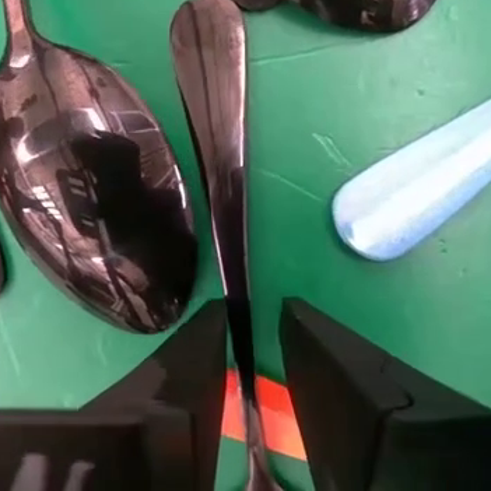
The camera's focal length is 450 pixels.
Which one is closer to the fingertips here, the dark spoon bowl at x=88, y=197 or the orange-red handle at x=281, y=420? It's the orange-red handle that's closer.
How far am I from the light blue handle at x=477, y=141, measured at the fingertips in millimetres? The light blue handle at x=477, y=141 is 59 millimetres away.
